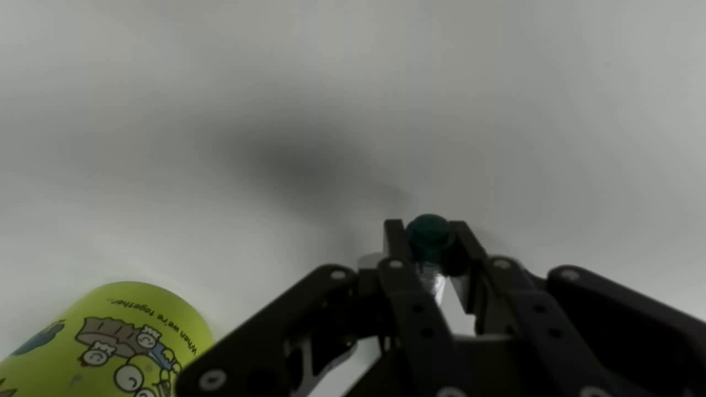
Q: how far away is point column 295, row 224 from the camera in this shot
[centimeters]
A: 19.4
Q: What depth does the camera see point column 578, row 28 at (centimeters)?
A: 15.8
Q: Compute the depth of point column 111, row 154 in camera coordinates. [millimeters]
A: 185
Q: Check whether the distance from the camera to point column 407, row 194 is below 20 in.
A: yes
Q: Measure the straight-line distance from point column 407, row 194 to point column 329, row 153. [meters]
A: 0.040
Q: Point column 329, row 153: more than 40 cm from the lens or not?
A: no
